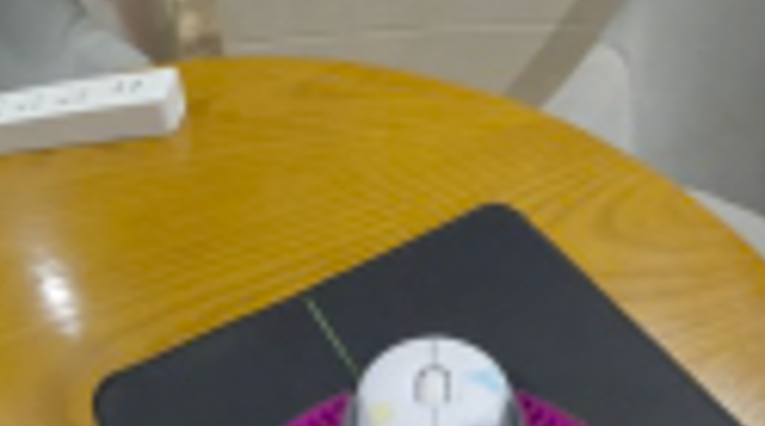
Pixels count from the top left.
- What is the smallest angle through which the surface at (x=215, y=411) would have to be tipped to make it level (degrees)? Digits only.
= 1
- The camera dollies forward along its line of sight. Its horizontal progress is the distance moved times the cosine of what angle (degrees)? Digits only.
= 46
